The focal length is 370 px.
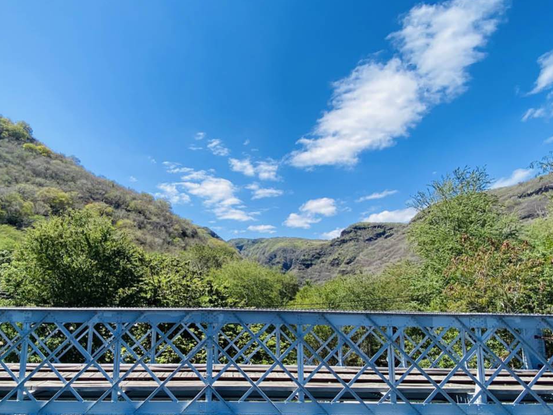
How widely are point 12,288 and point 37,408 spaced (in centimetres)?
1167

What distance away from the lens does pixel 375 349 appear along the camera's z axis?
30085mm

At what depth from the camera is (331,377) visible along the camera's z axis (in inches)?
295

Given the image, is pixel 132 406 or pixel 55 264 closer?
pixel 132 406

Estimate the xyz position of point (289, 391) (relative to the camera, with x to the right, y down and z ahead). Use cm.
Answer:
(22, 342, 660)

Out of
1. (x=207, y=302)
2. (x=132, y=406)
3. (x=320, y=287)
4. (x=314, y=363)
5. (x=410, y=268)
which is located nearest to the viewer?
(x=132, y=406)

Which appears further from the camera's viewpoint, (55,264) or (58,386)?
(55,264)

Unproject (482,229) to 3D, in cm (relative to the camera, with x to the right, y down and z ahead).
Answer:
(1000, 128, 1951)

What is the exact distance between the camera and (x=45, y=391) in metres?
6.31

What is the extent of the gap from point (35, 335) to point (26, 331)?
0.65 meters

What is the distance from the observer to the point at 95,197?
240 feet

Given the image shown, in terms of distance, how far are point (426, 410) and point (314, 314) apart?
93.7 inches

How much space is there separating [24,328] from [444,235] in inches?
782

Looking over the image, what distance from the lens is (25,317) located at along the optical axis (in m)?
5.39

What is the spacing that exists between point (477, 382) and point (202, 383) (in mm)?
4495

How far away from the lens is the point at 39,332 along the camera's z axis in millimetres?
14207

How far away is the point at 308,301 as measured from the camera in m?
40.3

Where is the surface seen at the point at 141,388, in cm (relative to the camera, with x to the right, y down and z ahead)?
(-244, 328, 618)

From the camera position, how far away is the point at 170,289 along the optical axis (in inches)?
571

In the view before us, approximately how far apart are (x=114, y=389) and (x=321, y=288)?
124ft

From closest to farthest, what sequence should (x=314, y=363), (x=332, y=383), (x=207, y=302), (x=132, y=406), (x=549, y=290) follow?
(x=132, y=406) < (x=332, y=383) < (x=549, y=290) < (x=207, y=302) < (x=314, y=363)

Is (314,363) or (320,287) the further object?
(320,287)

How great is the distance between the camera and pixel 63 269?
529 inches
